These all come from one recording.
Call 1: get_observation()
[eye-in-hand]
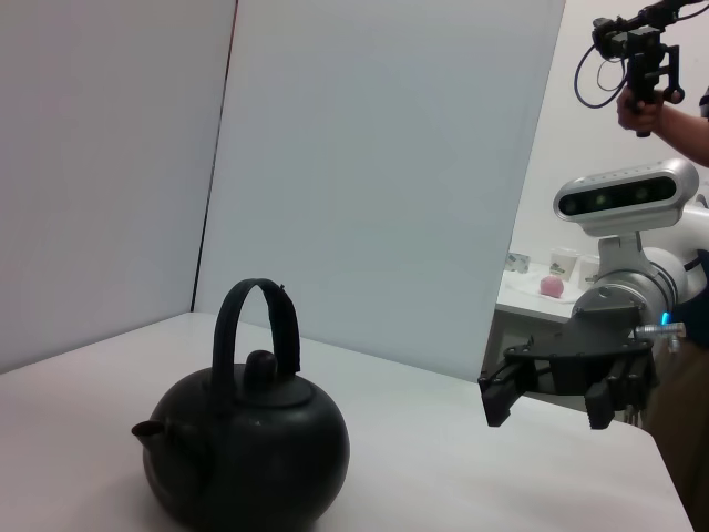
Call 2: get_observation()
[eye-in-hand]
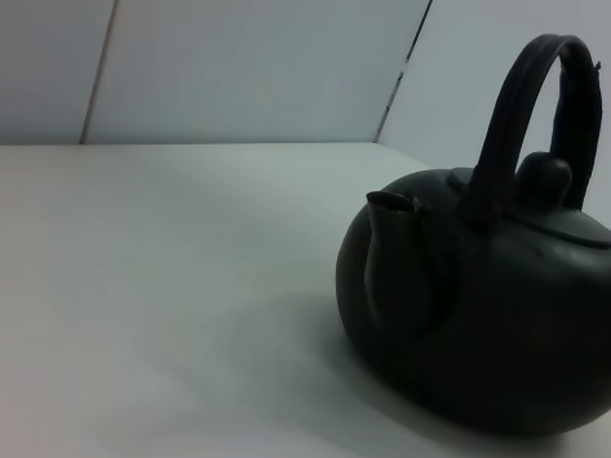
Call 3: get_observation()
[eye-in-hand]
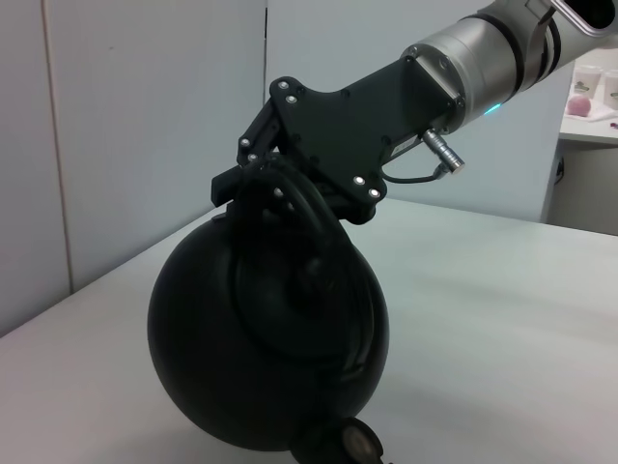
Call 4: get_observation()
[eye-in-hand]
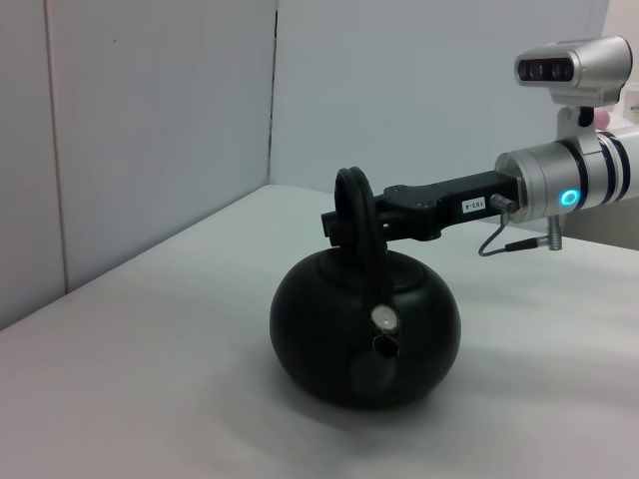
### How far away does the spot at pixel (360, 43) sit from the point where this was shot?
roughly 0.782 metres

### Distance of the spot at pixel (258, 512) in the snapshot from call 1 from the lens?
roughly 0.397 metres

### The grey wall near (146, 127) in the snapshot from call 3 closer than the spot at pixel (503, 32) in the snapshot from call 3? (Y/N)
N

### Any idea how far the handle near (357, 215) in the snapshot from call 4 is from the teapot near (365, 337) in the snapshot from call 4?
roughly 0.076 metres

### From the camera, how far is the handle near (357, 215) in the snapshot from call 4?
roughly 0.381 metres

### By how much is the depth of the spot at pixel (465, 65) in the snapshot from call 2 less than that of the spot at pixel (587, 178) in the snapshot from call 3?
1.140 metres

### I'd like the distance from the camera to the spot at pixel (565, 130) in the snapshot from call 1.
roughly 2.353 metres

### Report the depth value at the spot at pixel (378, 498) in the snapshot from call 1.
roughly 0.505 metres

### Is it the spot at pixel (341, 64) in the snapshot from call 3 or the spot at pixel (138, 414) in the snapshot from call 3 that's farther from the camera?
the spot at pixel (341, 64) in the snapshot from call 3

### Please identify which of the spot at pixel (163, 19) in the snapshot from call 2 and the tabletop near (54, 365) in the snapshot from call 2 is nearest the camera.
the tabletop near (54, 365) in the snapshot from call 2

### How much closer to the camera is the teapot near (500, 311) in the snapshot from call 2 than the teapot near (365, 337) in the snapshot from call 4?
0.080 metres

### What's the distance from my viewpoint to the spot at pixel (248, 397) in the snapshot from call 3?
roughly 0.261 metres

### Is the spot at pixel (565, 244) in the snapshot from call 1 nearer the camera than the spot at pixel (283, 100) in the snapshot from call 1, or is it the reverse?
the spot at pixel (283, 100) in the snapshot from call 1

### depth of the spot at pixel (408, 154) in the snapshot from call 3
roughly 0.808 metres

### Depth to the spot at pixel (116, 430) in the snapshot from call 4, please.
roughly 0.381 metres

